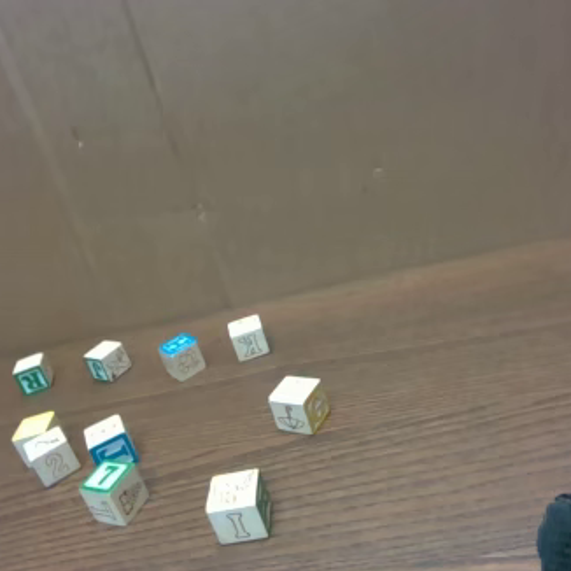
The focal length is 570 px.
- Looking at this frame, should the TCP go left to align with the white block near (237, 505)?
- Yes.
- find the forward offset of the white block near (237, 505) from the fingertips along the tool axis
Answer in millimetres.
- Only counting the approach direction, the white block near (237, 505) is forward of the fingertip plane by 179 mm.
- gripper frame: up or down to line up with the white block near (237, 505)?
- For pointing at the white block near (237, 505), the required vertical shift in the end effector's frame is down.
